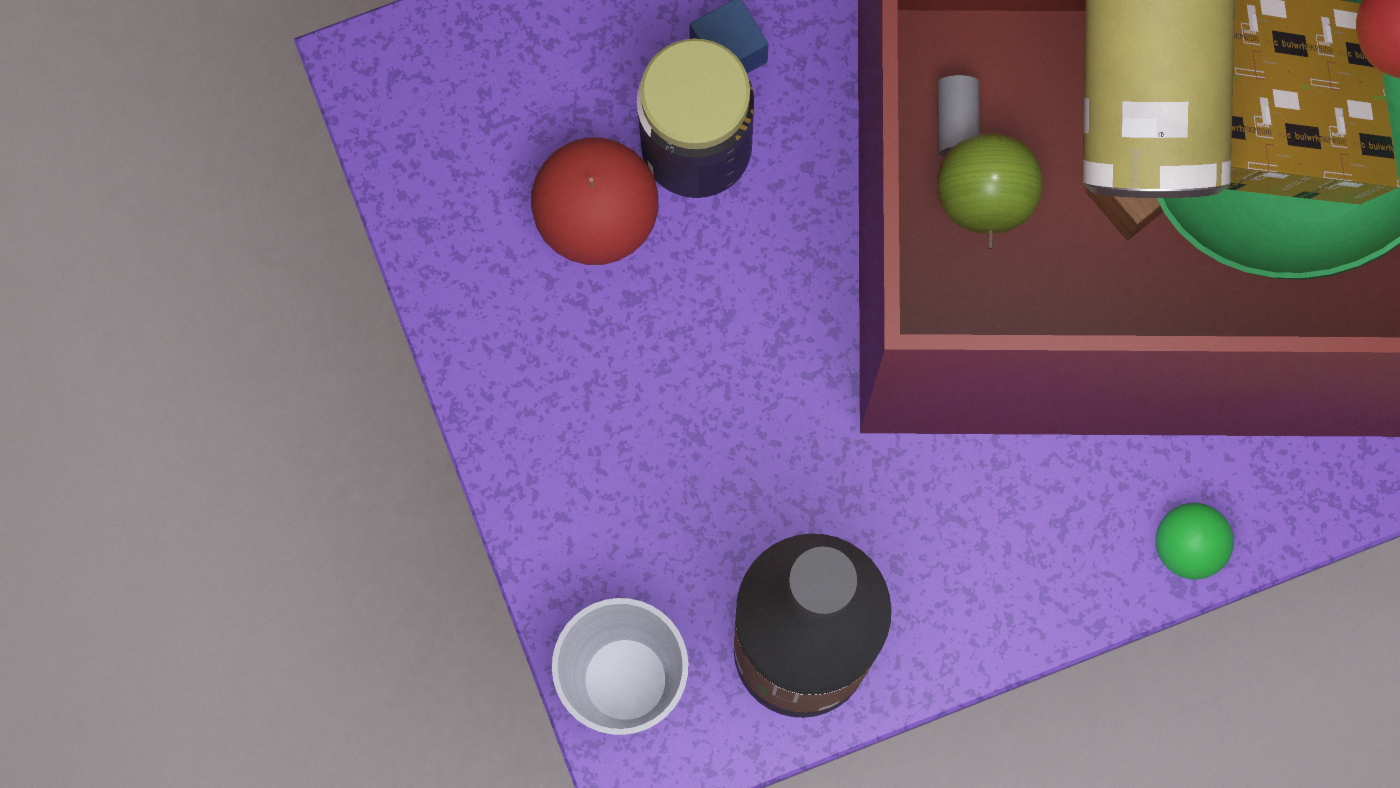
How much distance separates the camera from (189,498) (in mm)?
2118

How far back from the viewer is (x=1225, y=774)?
6.782 feet

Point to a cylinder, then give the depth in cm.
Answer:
(957, 110), 146.4 cm

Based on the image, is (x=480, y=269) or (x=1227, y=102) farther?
(x=480, y=269)

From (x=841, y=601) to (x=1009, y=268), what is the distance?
392 millimetres

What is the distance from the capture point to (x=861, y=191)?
4.768ft

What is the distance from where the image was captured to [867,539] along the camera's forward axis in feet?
4.732

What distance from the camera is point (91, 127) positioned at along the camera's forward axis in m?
2.183

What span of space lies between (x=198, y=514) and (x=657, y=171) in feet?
2.625

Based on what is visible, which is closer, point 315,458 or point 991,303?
point 991,303

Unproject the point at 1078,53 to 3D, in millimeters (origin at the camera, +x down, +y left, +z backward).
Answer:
(-199, -221, -1496)

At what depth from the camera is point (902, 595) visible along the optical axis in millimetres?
1436

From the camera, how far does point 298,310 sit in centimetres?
215.0

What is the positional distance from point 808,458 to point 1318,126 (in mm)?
335

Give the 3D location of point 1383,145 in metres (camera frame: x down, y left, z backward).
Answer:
(-0.134, -0.369, -1.379)

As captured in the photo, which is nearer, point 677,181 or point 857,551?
point 857,551

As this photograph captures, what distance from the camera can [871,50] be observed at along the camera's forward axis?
1364mm

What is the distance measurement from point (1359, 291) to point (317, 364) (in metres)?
0.971

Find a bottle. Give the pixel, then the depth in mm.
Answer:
(809, 624), 1178 mm
